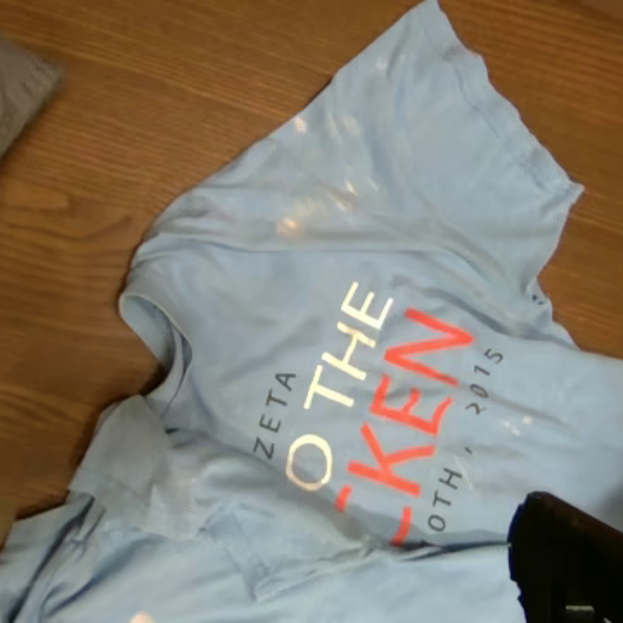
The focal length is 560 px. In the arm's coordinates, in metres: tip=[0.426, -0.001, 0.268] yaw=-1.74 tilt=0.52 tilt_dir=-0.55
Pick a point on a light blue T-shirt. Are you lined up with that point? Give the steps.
Light blue T-shirt: at (338, 305)
Spot straight below the gripper: (159, 375)
Offset right in the image ≈ 0.118 m
Offset up in the image ≈ 0.047 m
Image right, in the arm's axes = (cos(yaw), sin(yaw)) = (cos(-1.74), sin(-1.74)) = (-0.168, -0.986)
Image up, in the arm's axes = (-sin(yaw), cos(yaw)) = (0.986, -0.168)
Move = offset right * image right + offset up * image up = 0.118 * (-0.168, -0.986) + 0.047 * (0.986, -0.168) = (0.027, -0.124) m
New position = tip + move = (0.426, -0.001) + (0.027, -0.124) = (0.453, -0.125) m
Distance to move = sqrt(0.027^2 + (-0.124)^2) = 0.127 m
Lined up (within 0.02 m)? 0.127 >= 0.02, so no
